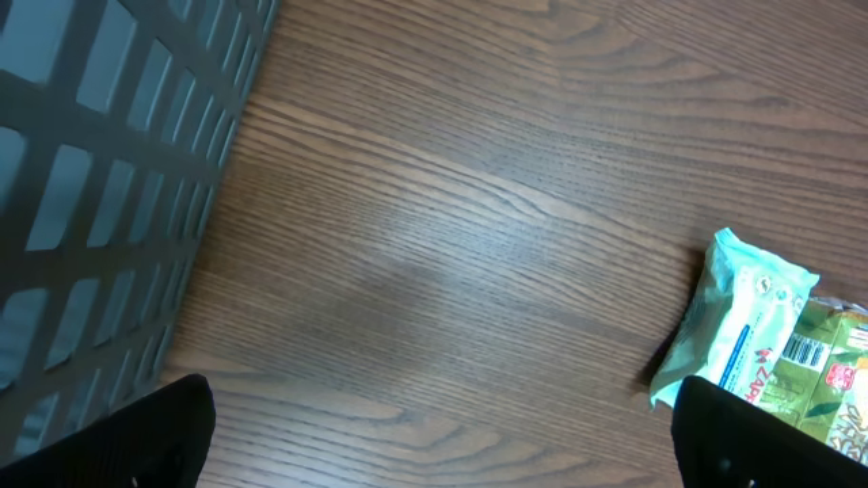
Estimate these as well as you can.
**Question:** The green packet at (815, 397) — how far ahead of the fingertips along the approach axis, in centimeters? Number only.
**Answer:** 14.6

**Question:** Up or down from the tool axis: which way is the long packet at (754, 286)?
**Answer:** down

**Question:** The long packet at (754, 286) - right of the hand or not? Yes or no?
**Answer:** yes

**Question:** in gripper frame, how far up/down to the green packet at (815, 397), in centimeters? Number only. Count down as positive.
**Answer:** 14.7

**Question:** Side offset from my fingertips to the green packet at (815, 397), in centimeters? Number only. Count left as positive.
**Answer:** -25.3

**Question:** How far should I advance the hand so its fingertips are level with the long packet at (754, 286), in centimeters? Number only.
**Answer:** 16.4

